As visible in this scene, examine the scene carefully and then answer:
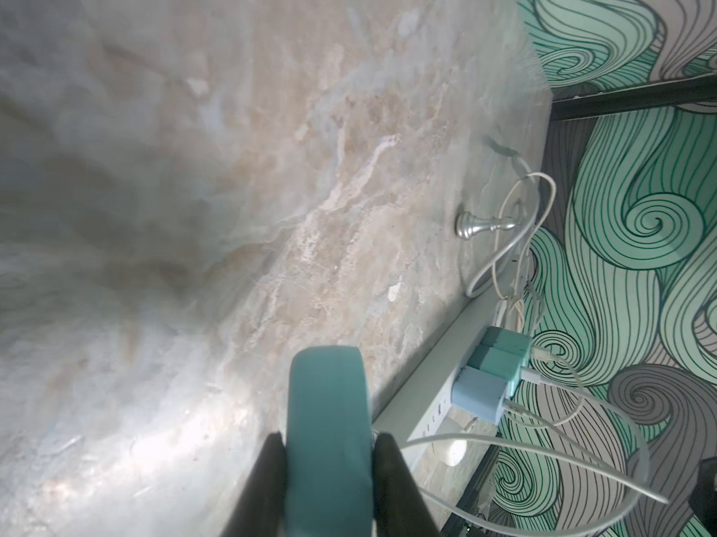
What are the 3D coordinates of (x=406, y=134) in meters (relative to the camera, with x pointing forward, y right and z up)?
(0.235, 0.035, 0.095)

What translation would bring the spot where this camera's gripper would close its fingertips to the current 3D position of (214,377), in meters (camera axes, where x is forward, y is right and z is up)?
(0.039, -0.057, 0.004)

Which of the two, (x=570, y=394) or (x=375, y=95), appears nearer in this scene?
(x=375, y=95)

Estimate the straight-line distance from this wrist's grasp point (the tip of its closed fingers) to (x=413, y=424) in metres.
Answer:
0.185

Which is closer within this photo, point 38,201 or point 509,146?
point 38,201

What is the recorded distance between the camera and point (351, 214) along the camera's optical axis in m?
0.196

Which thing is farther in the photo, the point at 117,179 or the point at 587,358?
the point at 587,358

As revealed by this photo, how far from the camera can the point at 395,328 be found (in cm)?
26.8

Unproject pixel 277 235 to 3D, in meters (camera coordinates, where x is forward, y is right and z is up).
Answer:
(0.150, -0.042, 0.016)

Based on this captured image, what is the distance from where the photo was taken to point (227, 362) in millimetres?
137

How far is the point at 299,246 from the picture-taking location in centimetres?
16.4

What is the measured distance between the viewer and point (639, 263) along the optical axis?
65.8 cm

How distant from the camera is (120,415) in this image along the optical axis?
104 millimetres

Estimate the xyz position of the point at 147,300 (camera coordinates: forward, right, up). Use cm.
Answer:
(10.6, -8.0, -1.1)

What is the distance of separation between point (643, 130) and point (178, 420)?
2.832 ft

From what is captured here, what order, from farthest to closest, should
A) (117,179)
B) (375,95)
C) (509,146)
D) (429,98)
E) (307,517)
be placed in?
(509,146) > (429,98) > (375,95) > (117,179) > (307,517)

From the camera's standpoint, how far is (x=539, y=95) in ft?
1.840

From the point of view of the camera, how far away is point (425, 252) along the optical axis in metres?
0.291

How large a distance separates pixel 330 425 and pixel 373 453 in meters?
0.015

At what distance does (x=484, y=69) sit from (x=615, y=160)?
50.3 centimetres

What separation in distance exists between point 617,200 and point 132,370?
841 millimetres

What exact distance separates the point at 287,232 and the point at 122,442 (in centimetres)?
10.9

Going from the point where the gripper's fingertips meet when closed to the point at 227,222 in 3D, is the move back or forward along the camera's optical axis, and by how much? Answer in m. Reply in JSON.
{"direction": "forward", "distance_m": 0.034}

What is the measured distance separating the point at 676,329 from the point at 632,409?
0.564 feet

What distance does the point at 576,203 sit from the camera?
70.6cm

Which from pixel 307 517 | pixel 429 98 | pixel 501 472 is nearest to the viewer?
pixel 307 517

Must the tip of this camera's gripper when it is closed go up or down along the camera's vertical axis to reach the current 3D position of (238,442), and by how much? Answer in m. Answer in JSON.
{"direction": "down", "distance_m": 0.033}
